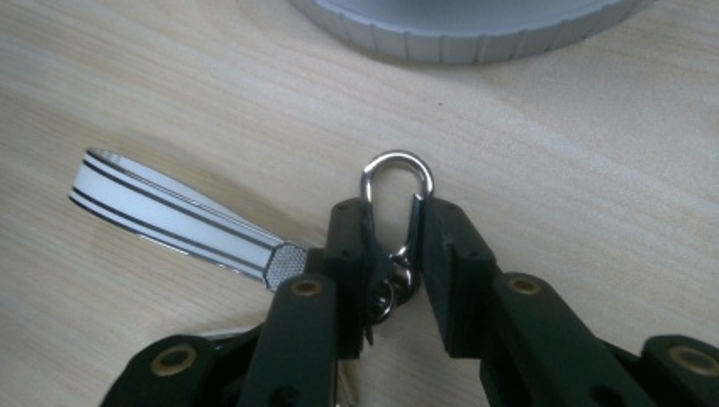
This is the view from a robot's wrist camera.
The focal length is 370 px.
depth gap the point at (206, 167) vs the point at (506, 80): 2.0 cm
depth gap the point at (183, 273) vs the point at (590, 358): 8.0 cm
depth gap the point at (343, 385) vs the point at (529, 295): 3.6 cm
depth at the point at (387, 126): 11.8 cm
